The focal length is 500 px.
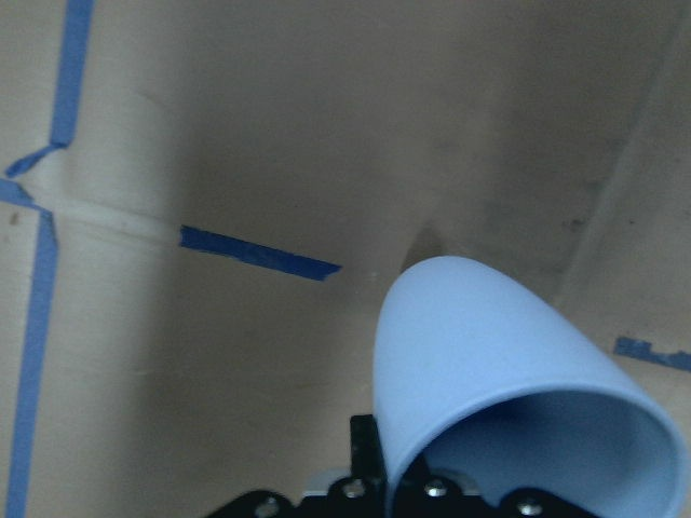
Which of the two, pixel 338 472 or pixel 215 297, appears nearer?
pixel 338 472

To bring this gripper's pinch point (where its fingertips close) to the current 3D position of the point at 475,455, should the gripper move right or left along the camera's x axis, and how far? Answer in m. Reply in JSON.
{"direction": "right", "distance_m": 0.034}

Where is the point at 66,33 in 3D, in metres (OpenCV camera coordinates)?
(-0.111, -0.088, 0.195)

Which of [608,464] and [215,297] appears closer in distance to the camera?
[608,464]

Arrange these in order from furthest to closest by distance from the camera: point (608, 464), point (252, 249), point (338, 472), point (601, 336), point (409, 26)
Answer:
point (601, 336) > point (252, 249) > point (409, 26) > point (608, 464) > point (338, 472)

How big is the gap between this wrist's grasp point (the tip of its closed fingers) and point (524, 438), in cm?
5.4

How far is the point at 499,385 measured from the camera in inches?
4.90

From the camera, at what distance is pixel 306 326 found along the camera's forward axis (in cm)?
24.0

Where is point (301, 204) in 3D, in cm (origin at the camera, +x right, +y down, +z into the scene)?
(-2.1, -2.4, 22.2)

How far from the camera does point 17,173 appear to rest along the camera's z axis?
211mm

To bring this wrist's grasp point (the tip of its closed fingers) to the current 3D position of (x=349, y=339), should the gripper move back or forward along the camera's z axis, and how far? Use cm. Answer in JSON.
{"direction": "forward", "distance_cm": 8.3}

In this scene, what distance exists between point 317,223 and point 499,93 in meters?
0.096

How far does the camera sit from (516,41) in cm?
20.5

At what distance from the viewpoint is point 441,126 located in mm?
214

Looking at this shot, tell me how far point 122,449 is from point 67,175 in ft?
0.463

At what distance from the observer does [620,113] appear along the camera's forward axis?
0.216 metres

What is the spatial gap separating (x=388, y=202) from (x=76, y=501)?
0.229 metres

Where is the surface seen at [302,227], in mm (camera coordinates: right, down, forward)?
(-21, -14, 225)

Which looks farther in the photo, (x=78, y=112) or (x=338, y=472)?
(x=78, y=112)

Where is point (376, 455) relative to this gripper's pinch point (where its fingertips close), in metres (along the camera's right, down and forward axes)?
(-0.005, -0.007, -0.030)

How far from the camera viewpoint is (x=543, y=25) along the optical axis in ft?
0.667

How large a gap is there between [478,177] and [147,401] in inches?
7.60

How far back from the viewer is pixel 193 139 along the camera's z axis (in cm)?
21.0

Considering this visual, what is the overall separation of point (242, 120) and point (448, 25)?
0.092 metres

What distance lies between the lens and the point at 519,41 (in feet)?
0.672

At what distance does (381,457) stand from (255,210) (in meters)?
0.127

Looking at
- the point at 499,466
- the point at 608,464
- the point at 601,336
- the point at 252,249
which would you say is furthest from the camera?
the point at 601,336
